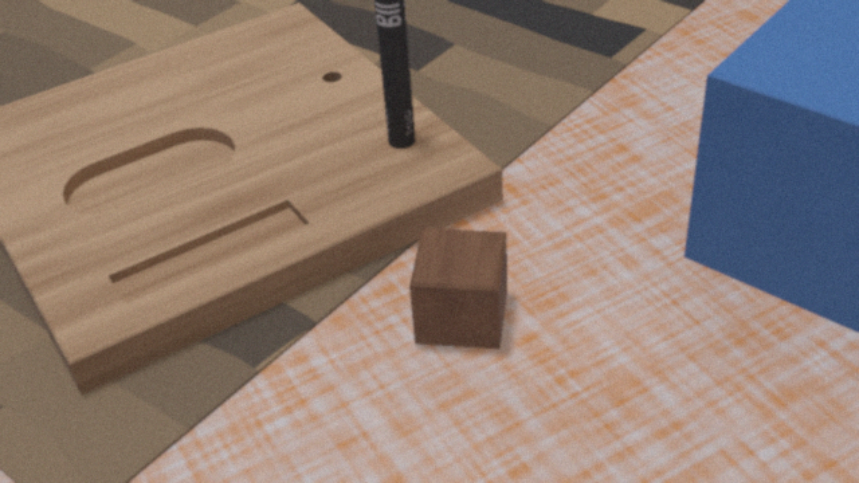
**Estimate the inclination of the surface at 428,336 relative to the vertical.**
Approximately 0 degrees

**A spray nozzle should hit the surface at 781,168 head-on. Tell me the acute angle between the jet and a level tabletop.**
Approximately 0 degrees

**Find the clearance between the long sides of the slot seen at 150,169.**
Approximately 3 cm

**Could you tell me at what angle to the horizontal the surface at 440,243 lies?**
Approximately 0 degrees

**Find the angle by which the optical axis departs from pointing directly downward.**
Approximately 49 degrees

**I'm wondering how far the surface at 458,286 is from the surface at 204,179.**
Approximately 9 cm

